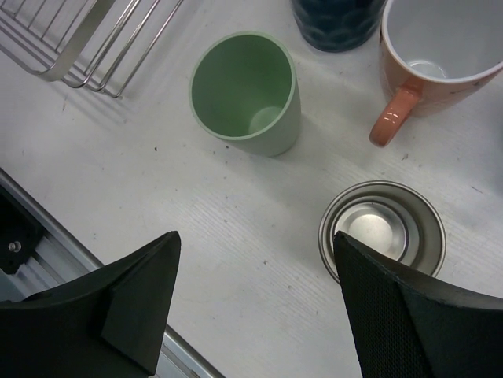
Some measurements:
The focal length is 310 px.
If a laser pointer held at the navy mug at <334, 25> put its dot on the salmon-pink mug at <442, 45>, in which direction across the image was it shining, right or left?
right

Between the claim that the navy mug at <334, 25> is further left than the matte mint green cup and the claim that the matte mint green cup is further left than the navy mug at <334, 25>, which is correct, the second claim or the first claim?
the second claim

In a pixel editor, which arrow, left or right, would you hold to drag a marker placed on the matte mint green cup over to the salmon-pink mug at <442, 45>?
right

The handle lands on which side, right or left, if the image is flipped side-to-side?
left

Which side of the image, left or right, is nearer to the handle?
right

